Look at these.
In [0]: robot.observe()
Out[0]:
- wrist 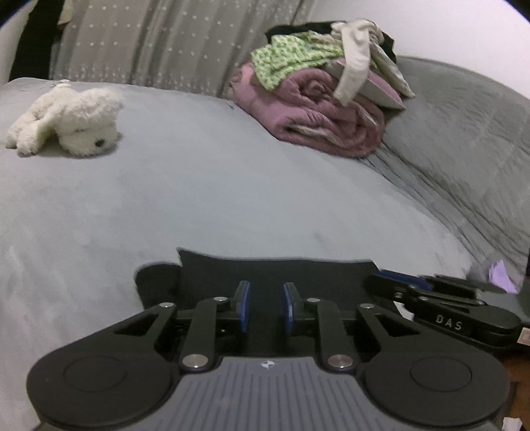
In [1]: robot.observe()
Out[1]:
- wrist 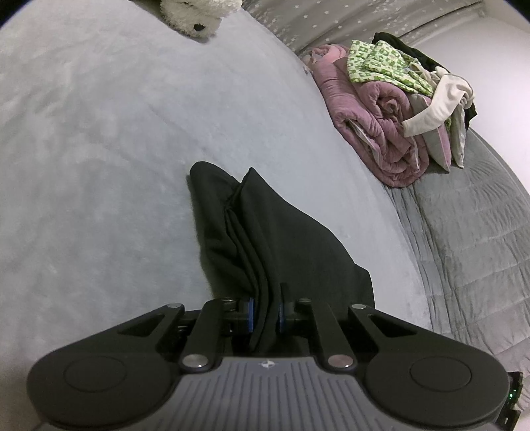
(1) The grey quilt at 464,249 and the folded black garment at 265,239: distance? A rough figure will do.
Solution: 92 centimetres
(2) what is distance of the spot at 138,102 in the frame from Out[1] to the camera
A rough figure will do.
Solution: 16 centimetres
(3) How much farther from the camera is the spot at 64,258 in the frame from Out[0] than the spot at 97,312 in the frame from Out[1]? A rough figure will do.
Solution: 9 centimetres
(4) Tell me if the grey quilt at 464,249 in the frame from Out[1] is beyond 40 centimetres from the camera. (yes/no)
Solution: Yes
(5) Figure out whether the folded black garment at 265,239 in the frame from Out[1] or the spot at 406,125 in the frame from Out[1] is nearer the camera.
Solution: The folded black garment at 265,239 in the frame from Out[1]
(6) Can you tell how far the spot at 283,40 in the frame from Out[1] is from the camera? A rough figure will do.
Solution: 179 centimetres
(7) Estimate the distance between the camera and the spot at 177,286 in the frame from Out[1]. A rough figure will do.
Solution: 13 centimetres
